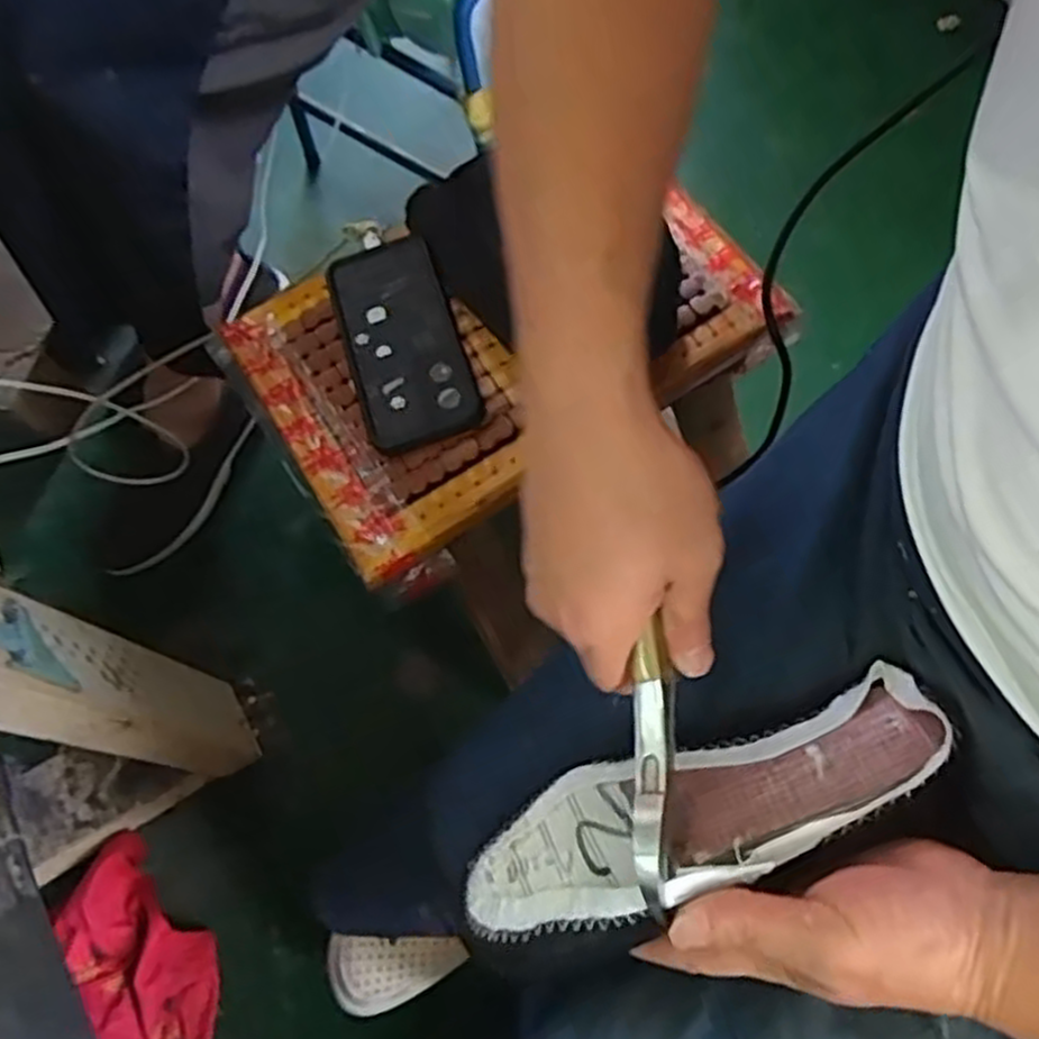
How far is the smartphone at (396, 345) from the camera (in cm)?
61.2
